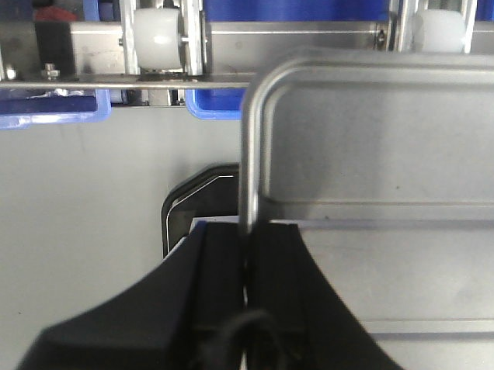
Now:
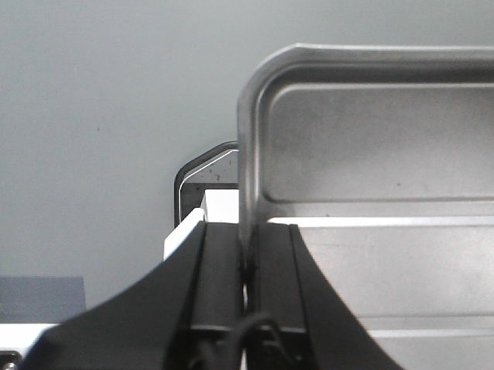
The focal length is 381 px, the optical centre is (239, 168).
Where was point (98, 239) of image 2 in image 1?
[79, 274]
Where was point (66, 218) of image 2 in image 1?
[45, 254]
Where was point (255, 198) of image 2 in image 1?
moved
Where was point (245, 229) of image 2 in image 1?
on the gripper
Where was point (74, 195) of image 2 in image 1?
[54, 230]
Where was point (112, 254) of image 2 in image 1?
[94, 289]
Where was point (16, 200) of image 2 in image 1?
out of view
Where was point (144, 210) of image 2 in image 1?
[126, 242]
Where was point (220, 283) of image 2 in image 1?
on the gripper
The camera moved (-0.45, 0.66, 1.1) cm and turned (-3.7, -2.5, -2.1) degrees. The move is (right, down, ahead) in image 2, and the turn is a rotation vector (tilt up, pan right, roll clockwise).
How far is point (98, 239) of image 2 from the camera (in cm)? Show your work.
Match in image 1: (79, 274)
Lens distortion: small
Corrected for the turn = (79, 274) rotated by (3.7, 2.5, 2.1) degrees = (97, 241)
Disparity in y = 241 - 239 = 2 px, too small to triangulate
Depth by eye ~ 103.3 cm
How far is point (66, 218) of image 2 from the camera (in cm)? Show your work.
Match in image 1: (45, 254)
Lens distortion: small
Corrected for the turn = (45, 254) rotated by (3.7, 2.5, 2.1) degrees = (65, 220)
Disparity in y = 220 - 218 = 2 px, too small to triangulate
Depth by eye ~ 101.8 cm
